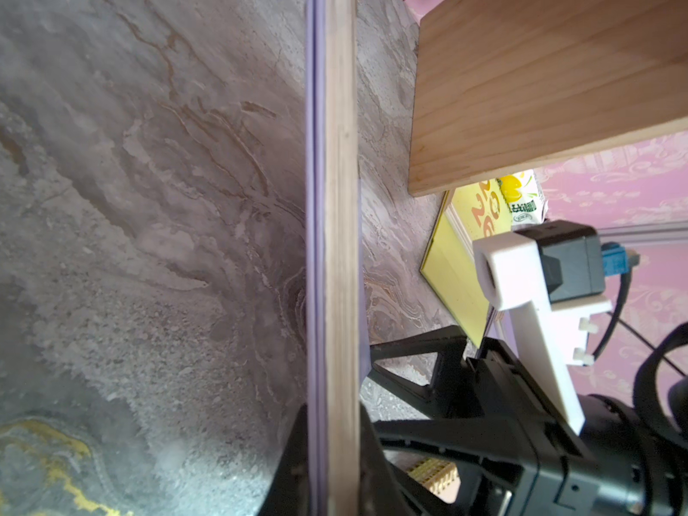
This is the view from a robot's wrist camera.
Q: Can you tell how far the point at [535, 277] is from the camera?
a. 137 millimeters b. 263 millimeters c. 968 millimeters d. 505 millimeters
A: a. 137 millimeters
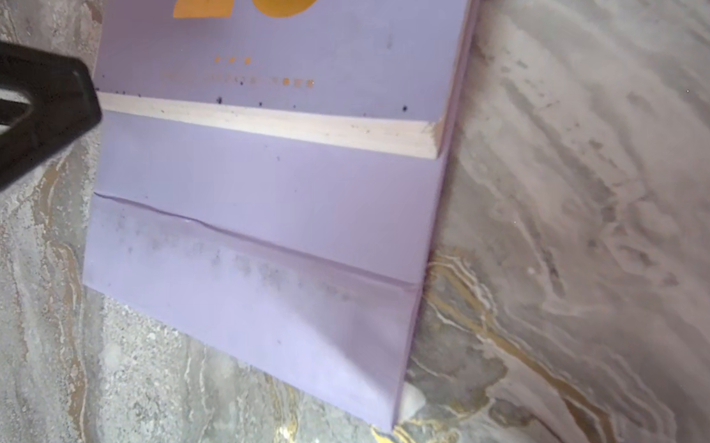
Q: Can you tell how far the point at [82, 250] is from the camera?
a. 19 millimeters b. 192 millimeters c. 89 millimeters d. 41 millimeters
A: b. 192 millimeters
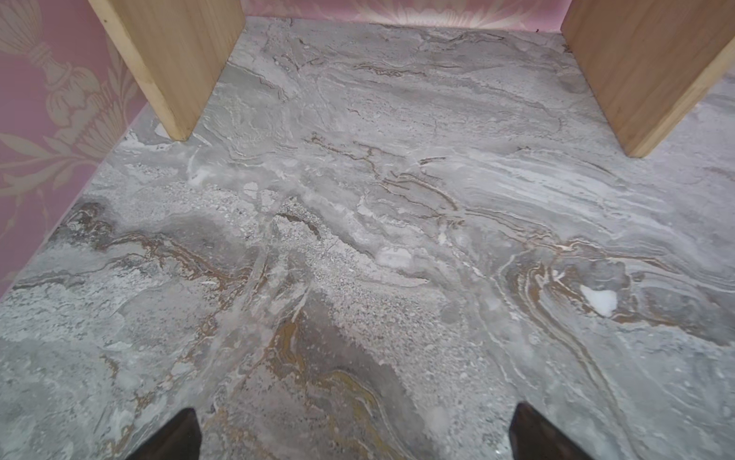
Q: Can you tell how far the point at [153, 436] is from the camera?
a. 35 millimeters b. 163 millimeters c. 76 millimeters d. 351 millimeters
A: c. 76 millimeters
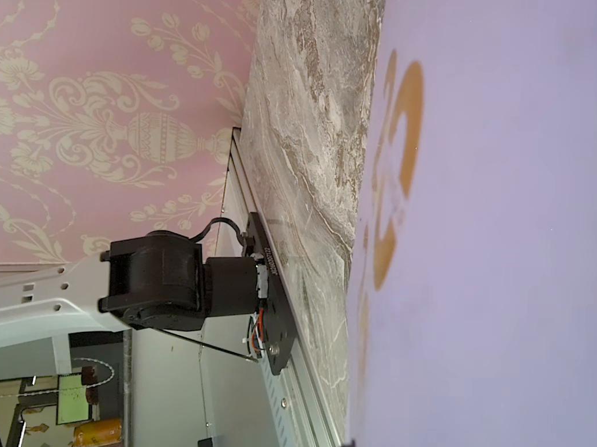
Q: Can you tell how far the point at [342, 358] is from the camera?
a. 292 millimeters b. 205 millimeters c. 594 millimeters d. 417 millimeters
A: a. 292 millimeters
